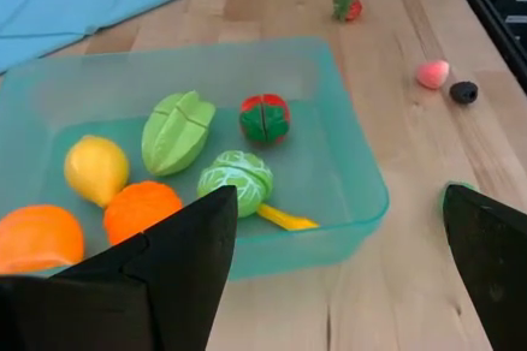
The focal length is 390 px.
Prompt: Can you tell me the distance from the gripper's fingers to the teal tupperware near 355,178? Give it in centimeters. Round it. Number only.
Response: 18

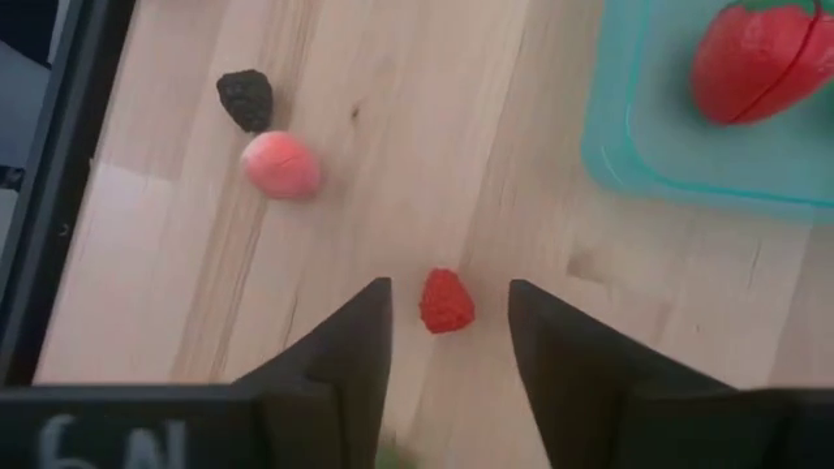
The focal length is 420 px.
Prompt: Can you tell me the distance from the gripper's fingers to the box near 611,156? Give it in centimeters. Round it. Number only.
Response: 12

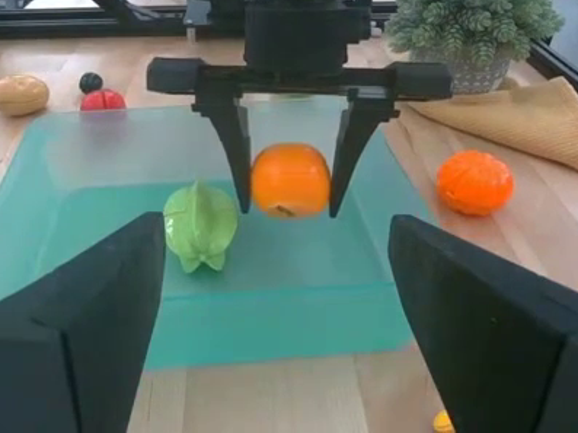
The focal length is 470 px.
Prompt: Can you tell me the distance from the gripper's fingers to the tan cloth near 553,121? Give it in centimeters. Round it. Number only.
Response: 41

